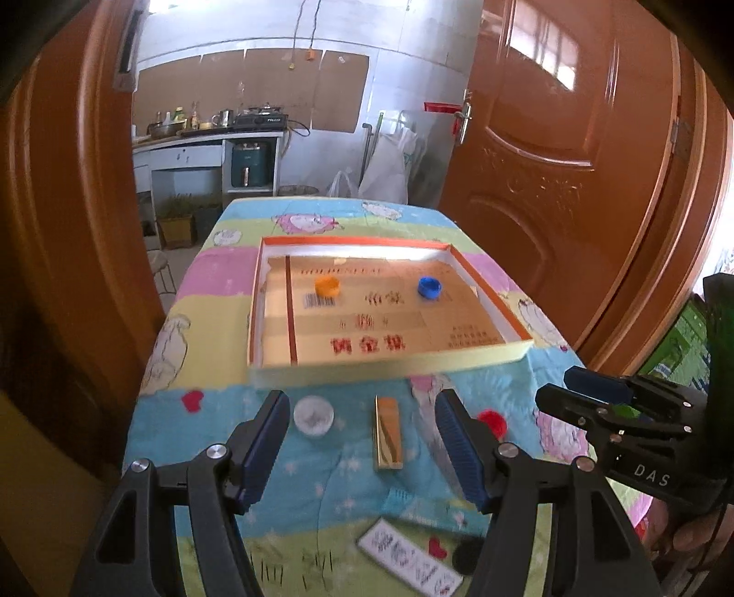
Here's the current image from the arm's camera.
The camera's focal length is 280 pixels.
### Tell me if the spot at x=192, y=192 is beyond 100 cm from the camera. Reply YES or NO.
YES

